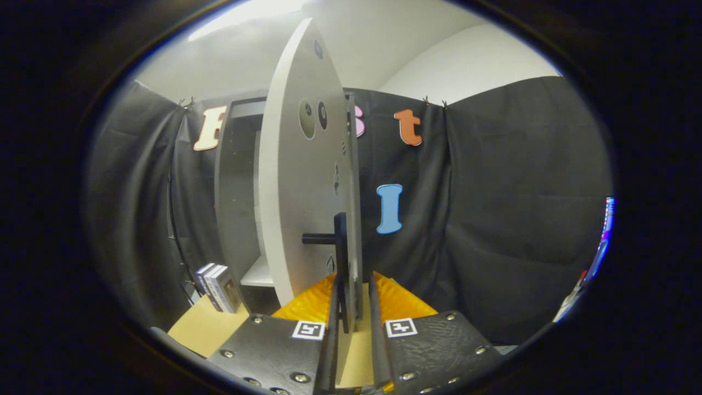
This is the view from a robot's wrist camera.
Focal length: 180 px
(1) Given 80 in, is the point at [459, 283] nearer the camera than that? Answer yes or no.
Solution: yes
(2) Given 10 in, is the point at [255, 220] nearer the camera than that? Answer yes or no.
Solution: no
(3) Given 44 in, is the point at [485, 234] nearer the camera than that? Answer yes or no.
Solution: yes
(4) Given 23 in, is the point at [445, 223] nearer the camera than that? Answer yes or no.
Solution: no
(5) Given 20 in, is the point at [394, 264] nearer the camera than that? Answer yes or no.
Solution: no
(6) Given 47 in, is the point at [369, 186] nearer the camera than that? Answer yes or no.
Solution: yes
